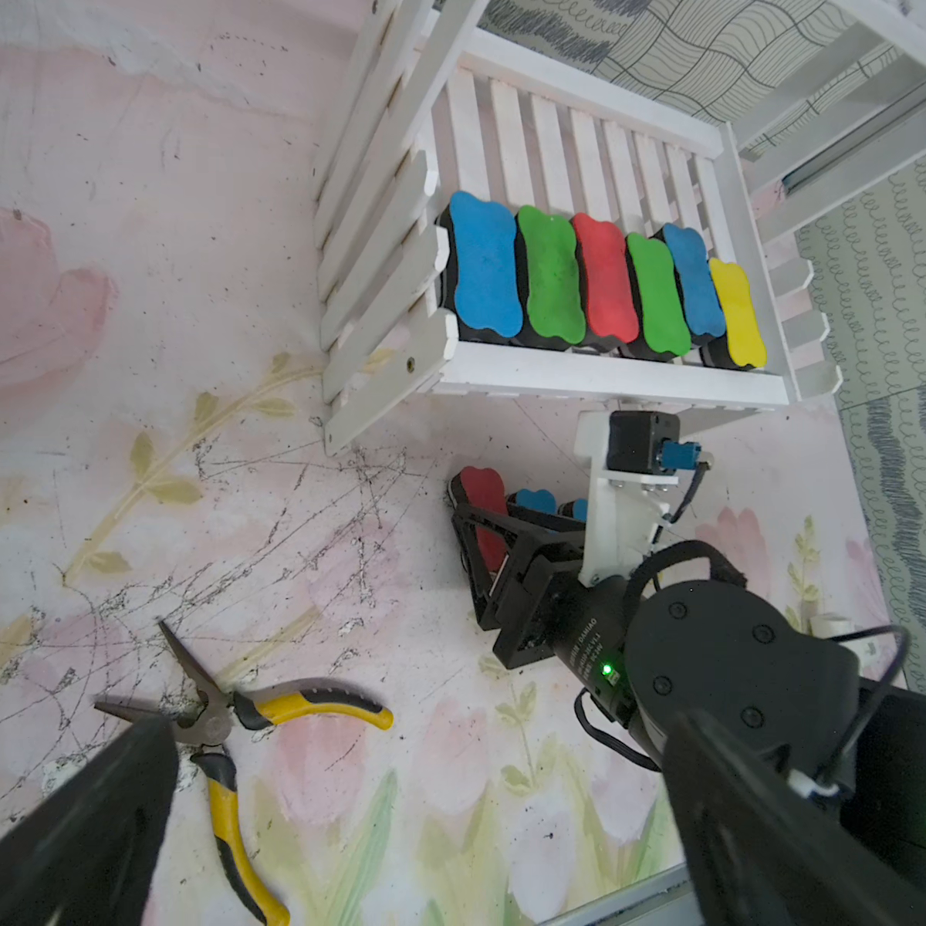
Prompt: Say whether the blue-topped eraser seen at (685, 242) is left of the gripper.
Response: no

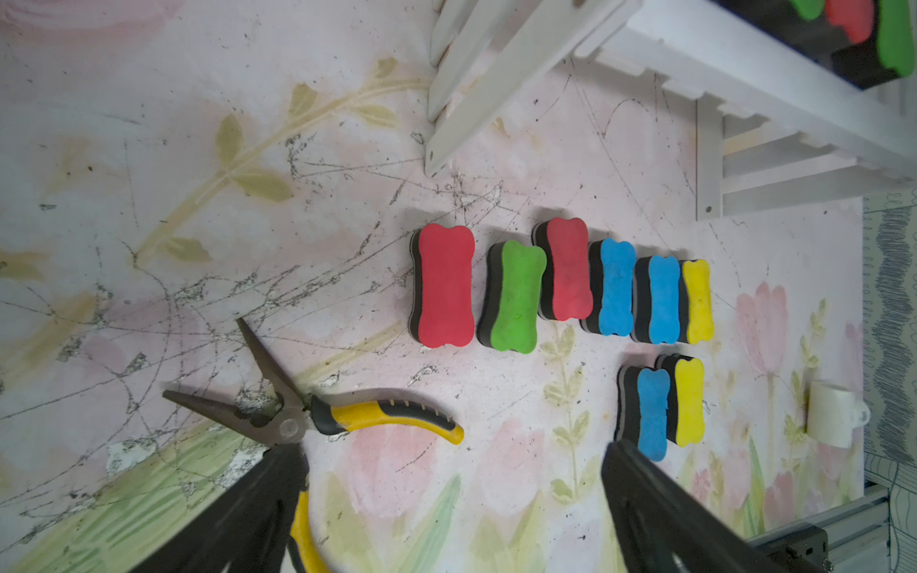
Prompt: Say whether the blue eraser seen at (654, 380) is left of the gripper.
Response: no

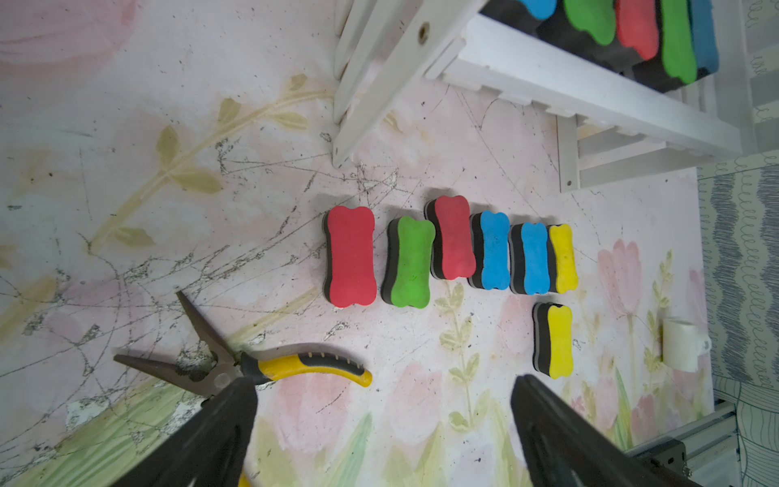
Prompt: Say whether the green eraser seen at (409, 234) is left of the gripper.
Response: no

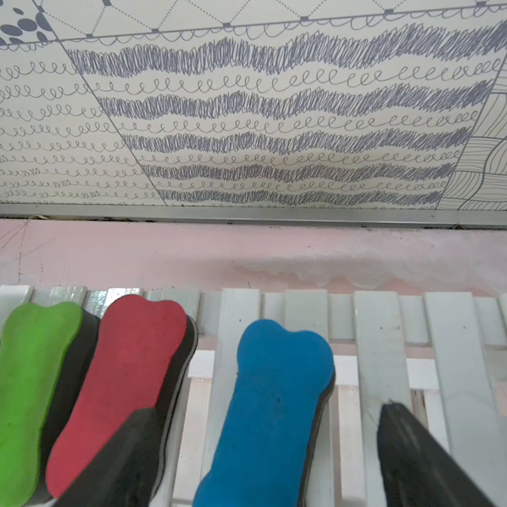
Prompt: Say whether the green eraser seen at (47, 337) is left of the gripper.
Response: yes

